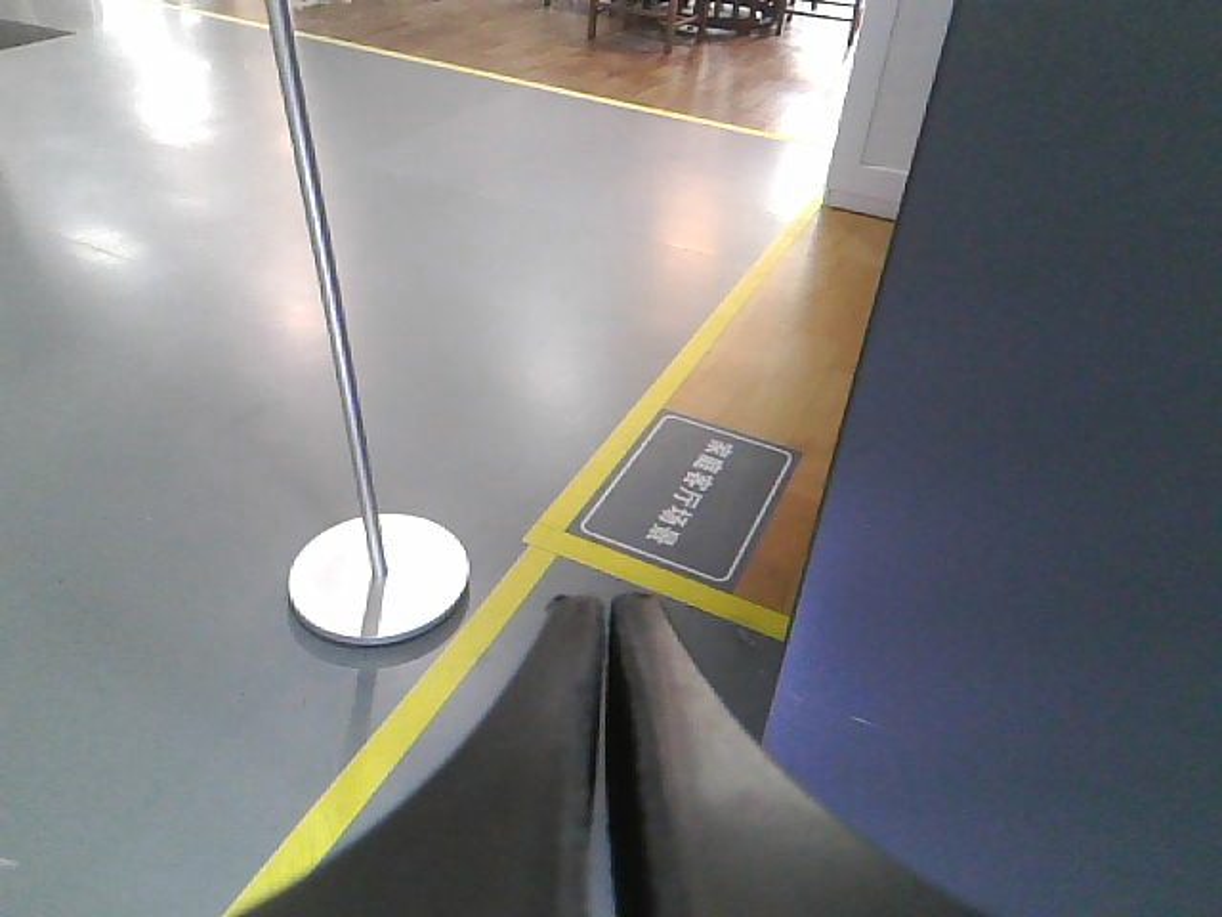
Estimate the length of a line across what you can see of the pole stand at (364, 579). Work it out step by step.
Physical size ≈ 27.2 cm
Edges: (289, 579), (466, 579)
Size in the image = 466 − 289 = 177 px
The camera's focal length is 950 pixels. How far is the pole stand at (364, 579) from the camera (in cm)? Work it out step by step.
Distance from the camera = focal length × physical size / size in the image = 950 × 27.2 / 177 = 146.0 cm
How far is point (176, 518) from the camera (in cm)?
163.6
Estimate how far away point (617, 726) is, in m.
0.099
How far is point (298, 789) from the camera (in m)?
1.217
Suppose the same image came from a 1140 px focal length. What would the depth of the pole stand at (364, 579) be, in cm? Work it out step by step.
Distance from the camera = focal length × physical size / size in the image = 1140 × 27.2 / 177 = 175.2 cm
